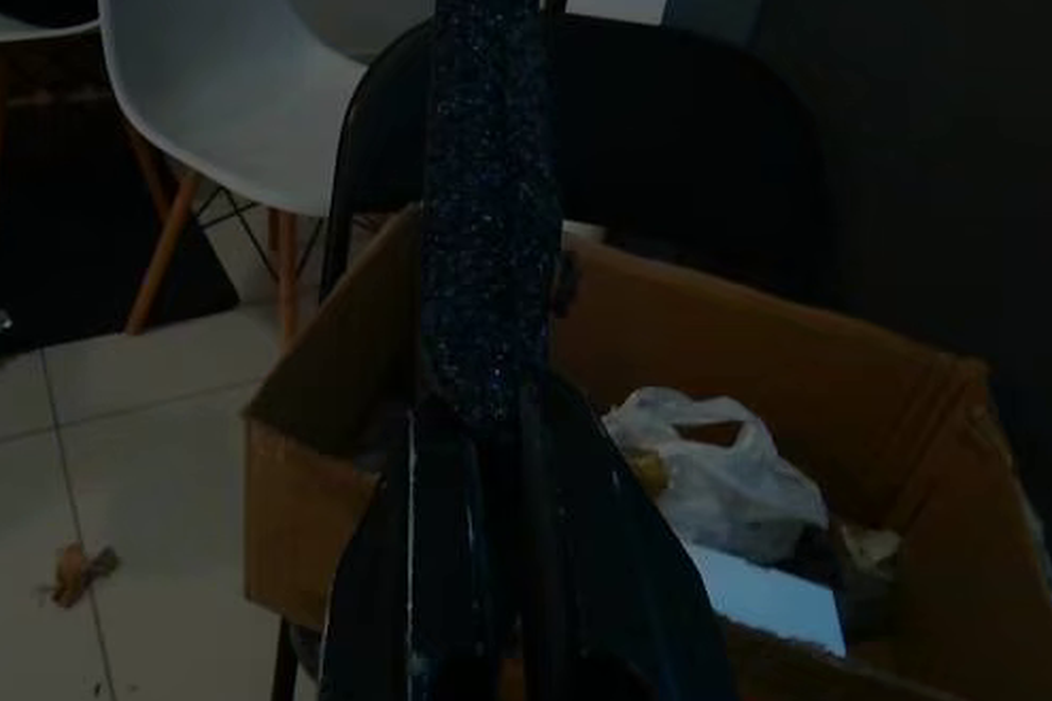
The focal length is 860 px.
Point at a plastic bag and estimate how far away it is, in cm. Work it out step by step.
Location: (734, 498)
Opposite edges: (648, 389), (785, 557)
Size in pixels = √((785 − 648)² + (557 − 389)²) = 217 px
Actual size ≈ 15.1 cm
Depth = focal length × actual size / size in pixels = 860 × 15.1 / 217 = 59.8 cm
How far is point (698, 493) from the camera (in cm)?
56.5
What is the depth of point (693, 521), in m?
0.57
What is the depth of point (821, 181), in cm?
78.6
